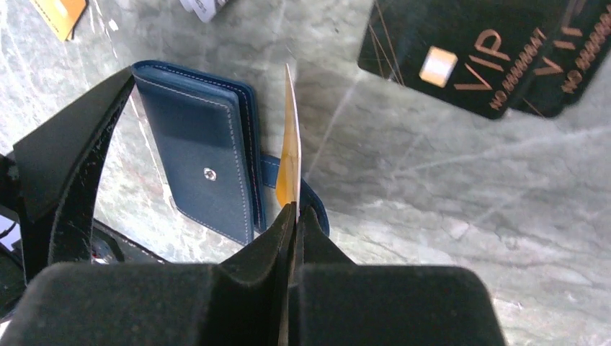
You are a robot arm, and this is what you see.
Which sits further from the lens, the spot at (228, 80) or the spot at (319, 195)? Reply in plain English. Comparing the spot at (319, 195) with the spot at (228, 80), the object at greater depth is the spot at (319, 195).
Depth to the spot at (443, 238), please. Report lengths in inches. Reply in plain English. Measured from the camera, the spot at (443, 238) is 5.8 inches away.
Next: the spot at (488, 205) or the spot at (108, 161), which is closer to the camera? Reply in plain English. Measured from the camera, the closer of the spot at (488, 205) and the spot at (108, 161) is the spot at (488, 205).
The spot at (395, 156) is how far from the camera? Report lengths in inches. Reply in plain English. The distance from the camera to the spot at (395, 156) is 5.3 inches.
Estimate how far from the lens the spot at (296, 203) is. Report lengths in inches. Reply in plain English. Looking through the camera, the spot at (296, 203) is about 5.5 inches away.
